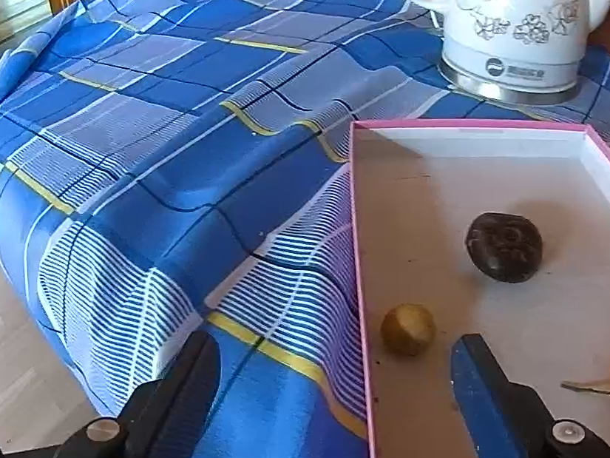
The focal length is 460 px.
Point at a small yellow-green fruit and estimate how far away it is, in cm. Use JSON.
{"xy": [409, 330], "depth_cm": 18.9}
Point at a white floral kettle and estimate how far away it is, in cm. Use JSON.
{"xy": [514, 7], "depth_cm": 34.3}
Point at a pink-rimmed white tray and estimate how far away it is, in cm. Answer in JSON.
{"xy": [485, 137], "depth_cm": 31.4}
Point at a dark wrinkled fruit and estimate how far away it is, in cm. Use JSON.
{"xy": [505, 246], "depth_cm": 21.9}
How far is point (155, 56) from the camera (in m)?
0.529
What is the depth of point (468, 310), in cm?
22.0
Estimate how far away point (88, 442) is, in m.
0.068
